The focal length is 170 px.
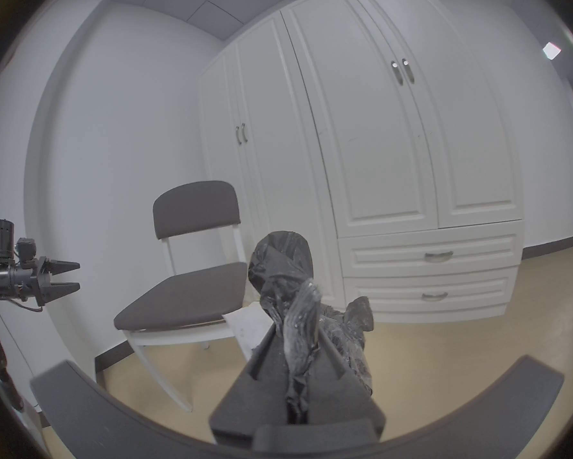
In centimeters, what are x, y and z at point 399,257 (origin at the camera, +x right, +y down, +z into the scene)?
(43.8, 10.7, 56.2)

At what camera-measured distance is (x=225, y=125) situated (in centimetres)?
87.6

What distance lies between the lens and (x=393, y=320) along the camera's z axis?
0.64 m

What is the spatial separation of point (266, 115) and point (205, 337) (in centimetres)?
91.5

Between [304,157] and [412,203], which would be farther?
[304,157]

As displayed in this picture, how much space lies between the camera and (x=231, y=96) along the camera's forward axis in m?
0.81

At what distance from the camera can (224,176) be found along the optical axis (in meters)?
0.96

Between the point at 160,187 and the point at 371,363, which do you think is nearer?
the point at 371,363

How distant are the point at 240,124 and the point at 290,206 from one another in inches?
21.59

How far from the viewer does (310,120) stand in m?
0.63

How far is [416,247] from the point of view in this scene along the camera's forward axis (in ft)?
1.71

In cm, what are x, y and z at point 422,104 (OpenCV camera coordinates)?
(48.0, -45.0, 39.6)

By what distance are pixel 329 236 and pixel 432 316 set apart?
0.60 meters

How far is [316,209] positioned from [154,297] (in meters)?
0.69

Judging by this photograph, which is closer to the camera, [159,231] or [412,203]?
[412,203]

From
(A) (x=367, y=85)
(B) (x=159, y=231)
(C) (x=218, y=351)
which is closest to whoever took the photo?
(A) (x=367, y=85)

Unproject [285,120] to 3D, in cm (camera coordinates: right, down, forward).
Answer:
(-0.6, -49.8, 68.5)

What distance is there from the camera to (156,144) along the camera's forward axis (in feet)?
3.06

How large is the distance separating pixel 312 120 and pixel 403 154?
39.1 centimetres

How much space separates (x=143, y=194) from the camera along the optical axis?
2.868 feet

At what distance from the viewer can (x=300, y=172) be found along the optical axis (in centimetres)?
71.2

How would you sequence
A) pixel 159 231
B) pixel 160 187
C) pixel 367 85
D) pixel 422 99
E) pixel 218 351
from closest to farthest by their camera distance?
pixel 422 99
pixel 367 85
pixel 159 231
pixel 218 351
pixel 160 187

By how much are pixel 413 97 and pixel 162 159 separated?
146.3 cm
